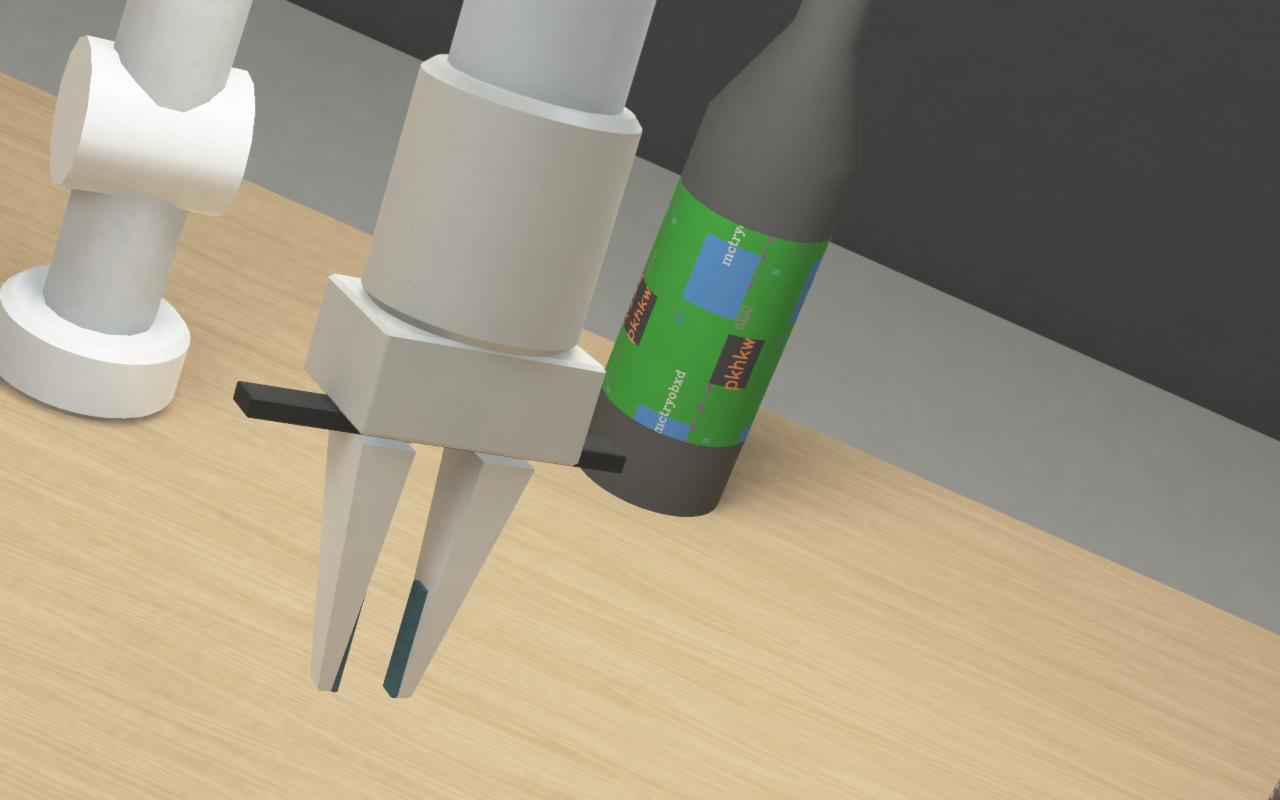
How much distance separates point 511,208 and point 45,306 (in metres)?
0.472

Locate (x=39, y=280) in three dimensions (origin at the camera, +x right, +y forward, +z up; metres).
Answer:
(-0.264, 1.080, 0.052)

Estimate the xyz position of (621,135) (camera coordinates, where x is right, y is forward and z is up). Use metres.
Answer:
(-0.005, 0.653, 0.070)

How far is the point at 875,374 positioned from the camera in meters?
3.361

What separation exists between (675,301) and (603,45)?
1.620 ft

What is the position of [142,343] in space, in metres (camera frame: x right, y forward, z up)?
(-0.215, 1.062, 0.024)

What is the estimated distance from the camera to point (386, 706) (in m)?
0.946

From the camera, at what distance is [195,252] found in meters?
1.249

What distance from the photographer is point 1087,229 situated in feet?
12.053

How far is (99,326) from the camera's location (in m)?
1.055

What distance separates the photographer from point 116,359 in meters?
1.047

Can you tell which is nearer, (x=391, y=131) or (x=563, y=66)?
(x=563, y=66)

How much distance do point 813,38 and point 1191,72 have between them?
2.583 metres

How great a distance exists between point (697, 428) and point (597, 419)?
2.07 inches

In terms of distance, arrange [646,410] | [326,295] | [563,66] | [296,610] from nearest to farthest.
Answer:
1. [563,66]
2. [326,295]
3. [296,610]
4. [646,410]

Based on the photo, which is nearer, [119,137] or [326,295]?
[326,295]

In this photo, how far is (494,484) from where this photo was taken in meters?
0.691

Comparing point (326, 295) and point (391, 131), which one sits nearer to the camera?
point (326, 295)

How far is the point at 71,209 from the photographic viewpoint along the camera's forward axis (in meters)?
1.045

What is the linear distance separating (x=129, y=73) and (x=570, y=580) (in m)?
0.289

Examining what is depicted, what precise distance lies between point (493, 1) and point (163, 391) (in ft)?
1.555

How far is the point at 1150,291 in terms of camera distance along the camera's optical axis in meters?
3.680

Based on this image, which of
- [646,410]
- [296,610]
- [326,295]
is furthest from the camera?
[646,410]
